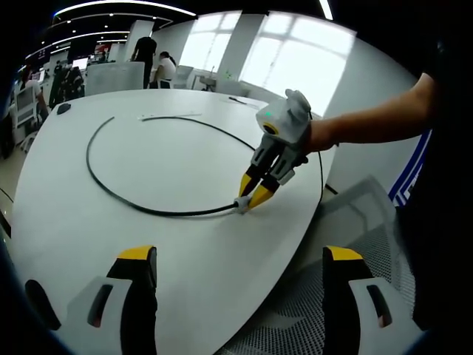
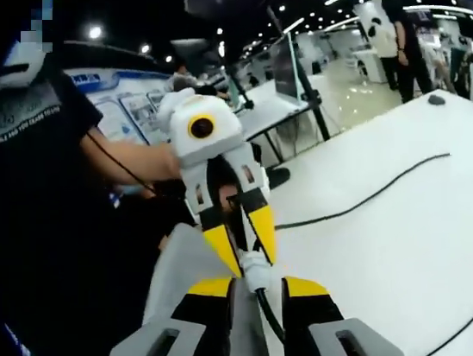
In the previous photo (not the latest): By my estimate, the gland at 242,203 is 269 millimetres from the camera.
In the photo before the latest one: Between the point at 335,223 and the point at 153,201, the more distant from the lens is the point at 335,223.
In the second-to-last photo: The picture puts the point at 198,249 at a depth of 194 millimetres.
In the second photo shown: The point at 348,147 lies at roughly 479 millimetres from the camera.
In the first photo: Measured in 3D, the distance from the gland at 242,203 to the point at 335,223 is 236 millimetres.
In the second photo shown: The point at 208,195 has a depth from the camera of 179 millimetres.
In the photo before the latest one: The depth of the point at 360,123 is 208 millimetres.
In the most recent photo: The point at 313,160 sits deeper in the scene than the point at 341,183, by 128 millimetres.
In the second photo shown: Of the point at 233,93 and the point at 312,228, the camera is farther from the point at 233,93.
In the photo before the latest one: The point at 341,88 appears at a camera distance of 1671 millimetres.
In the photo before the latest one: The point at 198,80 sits 2903 millimetres from the camera.
